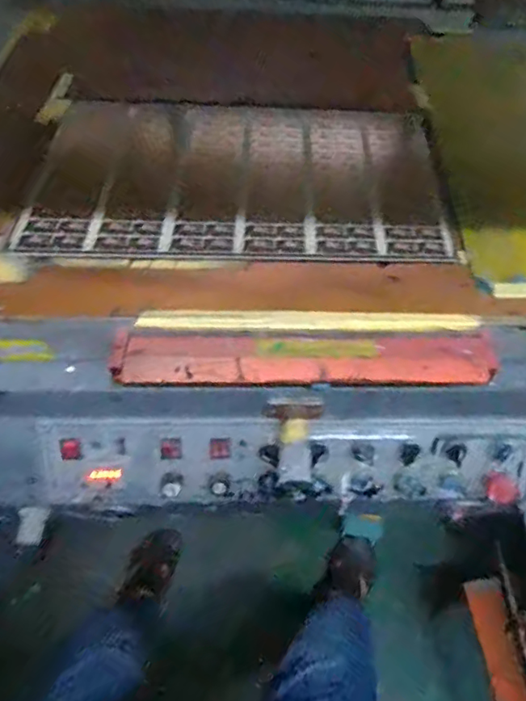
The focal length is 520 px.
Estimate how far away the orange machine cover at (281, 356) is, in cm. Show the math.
Endpoints: (111, 359), (496, 359)
Real span ≈ 39.8 cm
Span in the image = 496 - 111 = 385 px
Distance from the camera = focal length · real span / span in the image = 520 · 39.8 / 385 = 53.8 cm
